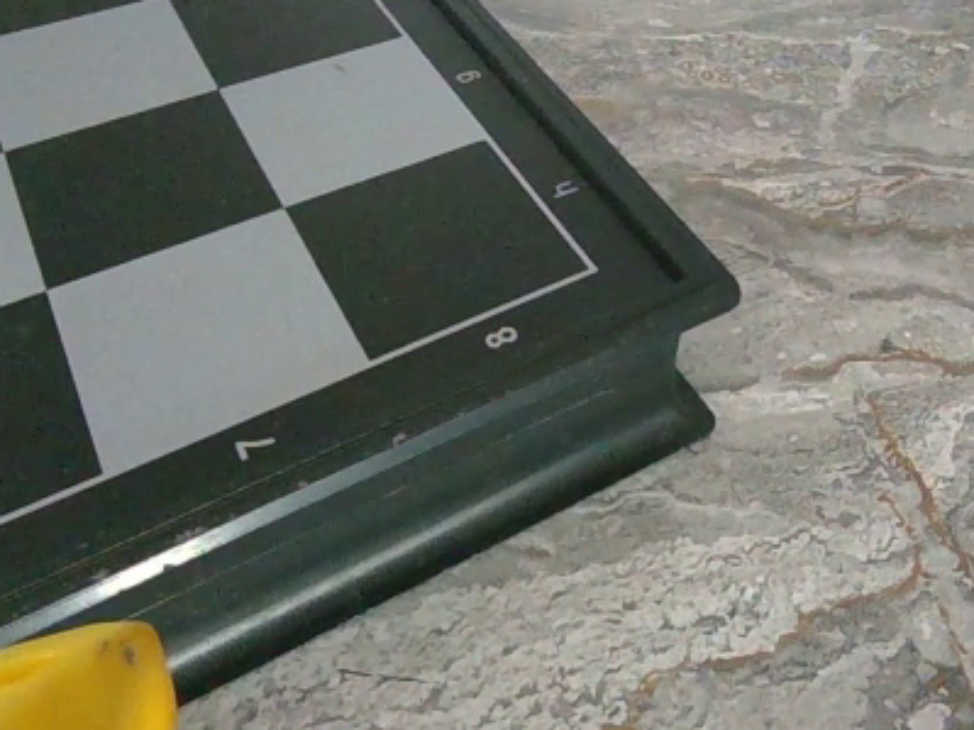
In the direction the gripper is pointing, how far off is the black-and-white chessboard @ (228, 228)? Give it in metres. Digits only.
0.085

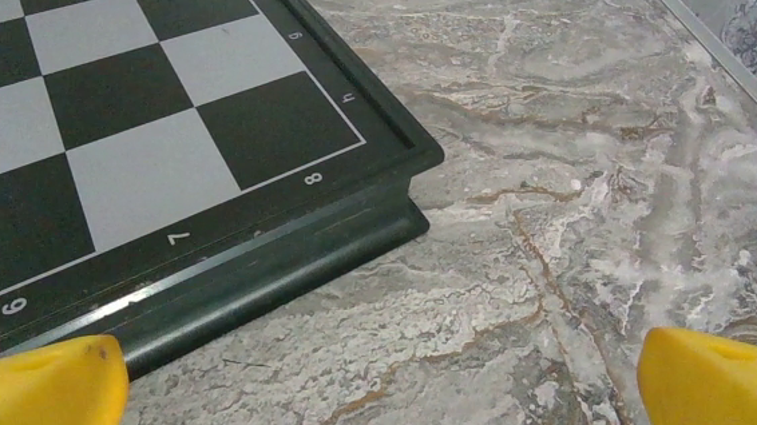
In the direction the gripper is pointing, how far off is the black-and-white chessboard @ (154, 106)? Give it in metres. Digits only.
0.091

